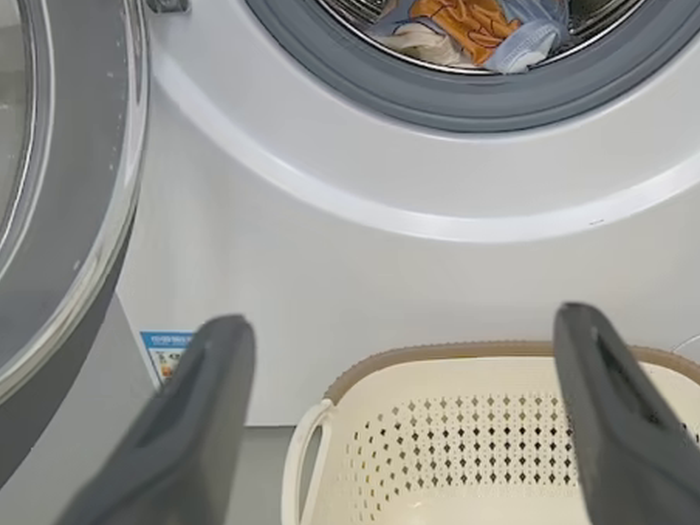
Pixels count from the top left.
Q: Say which is nearer to the lens: the surface at [5, 315] or the surface at [268, 257]. Answer in a sentence.
A: It's the surface at [5, 315].
Q: Range to the surface at [389, 78]? Report lengths in inches. Answer in a sentence.
A: That's 19.1 inches.
Q: Report the depth value at the surface at [408, 491]. Report lengths in inches. Tell me briefly.
A: 24.1 inches or so.
Q: Need depth of the surface at [432, 33] from the camera. Report lengths in inches. Answer in a sentence.
A: It's about 21.7 inches away.
Q: please estimate depth for the surface at [347, 231]
Report lengths in inches. Answer in a sentence.
A: Its depth is about 21.1 inches.
Q: distance between the surface at [347, 231] and the surface at [5, 315]? Report lengths in inches. Answer in a sentence.
A: It comes to 10.1 inches.
